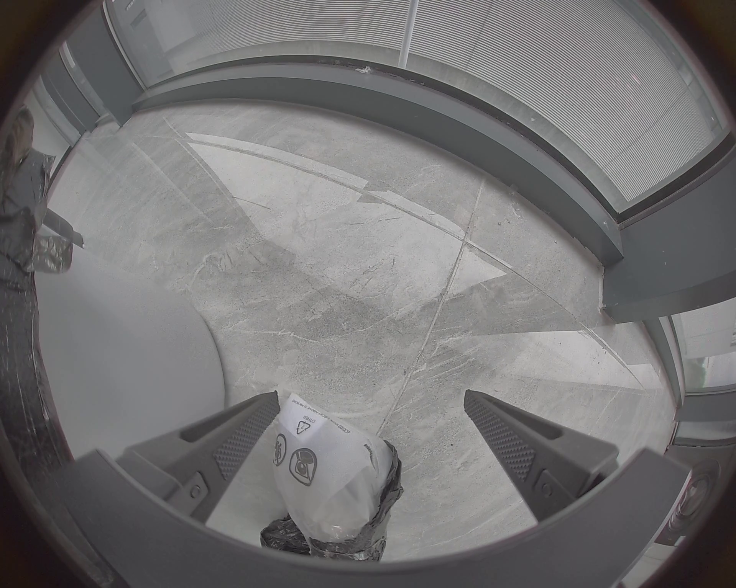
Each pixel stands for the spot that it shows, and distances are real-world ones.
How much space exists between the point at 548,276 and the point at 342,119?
0.342m

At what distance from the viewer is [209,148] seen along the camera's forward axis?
20.4 centimetres

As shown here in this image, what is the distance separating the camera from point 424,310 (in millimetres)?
176

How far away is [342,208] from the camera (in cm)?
19.1

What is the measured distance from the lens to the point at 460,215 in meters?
0.198

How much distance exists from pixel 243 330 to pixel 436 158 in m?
0.290

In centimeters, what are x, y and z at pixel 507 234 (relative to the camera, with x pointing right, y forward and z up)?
(16.5, 19.9, 7.2)

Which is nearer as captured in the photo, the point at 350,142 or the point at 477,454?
the point at 477,454

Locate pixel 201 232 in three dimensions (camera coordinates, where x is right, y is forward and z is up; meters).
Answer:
(-0.186, 0.179, 0.070)

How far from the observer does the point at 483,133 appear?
0.173m

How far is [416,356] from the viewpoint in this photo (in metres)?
0.168

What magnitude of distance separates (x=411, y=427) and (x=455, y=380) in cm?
5.8

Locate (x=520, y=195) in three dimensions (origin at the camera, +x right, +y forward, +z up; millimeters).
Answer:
(209, 212, 137)

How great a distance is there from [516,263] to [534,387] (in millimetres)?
140

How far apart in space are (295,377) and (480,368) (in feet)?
0.557

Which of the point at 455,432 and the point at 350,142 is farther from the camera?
the point at 350,142

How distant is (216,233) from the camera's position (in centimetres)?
17.9

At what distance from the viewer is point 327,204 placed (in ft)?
0.627

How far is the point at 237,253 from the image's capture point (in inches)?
6.95
